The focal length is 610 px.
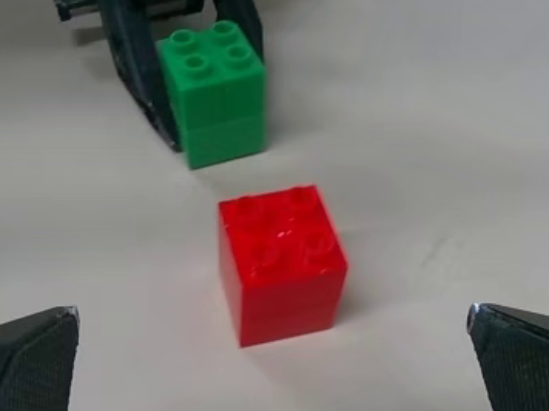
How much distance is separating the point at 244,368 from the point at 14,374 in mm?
104

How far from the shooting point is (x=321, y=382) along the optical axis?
6.51 inches

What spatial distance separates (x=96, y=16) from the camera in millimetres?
261

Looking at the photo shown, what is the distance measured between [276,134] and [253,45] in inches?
1.28

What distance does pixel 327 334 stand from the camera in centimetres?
17.5

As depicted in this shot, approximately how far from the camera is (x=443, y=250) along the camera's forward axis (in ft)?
0.643

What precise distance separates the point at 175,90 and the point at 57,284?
0.234 ft

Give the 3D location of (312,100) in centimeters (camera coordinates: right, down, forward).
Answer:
(1.4, -3.9, 23.6)

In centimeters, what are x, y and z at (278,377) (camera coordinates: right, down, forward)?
(0.1, 4.8, 16.6)

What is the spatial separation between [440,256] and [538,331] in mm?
111

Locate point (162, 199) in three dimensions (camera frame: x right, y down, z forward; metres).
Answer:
(-0.038, -0.002, 0.203)

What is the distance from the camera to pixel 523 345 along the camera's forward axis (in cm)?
8.7

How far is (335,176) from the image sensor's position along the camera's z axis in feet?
0.710

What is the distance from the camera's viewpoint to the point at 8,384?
66 mm

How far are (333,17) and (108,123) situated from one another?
10.6 centimetres

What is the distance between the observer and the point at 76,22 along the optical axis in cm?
25.7

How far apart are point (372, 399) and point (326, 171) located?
85mm

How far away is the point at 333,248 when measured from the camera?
152mm
